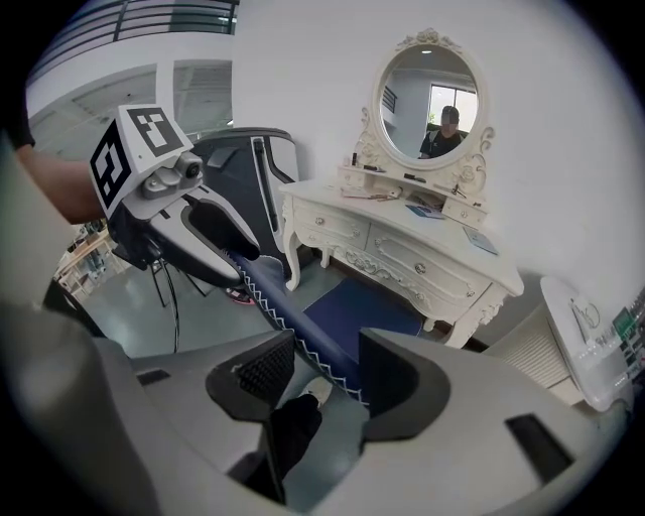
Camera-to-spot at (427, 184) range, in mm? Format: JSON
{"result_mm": 560}
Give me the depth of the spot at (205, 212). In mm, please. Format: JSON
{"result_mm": 144}
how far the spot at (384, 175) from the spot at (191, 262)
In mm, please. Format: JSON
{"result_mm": 741}
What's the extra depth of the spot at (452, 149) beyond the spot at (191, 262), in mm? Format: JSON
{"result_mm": 364}
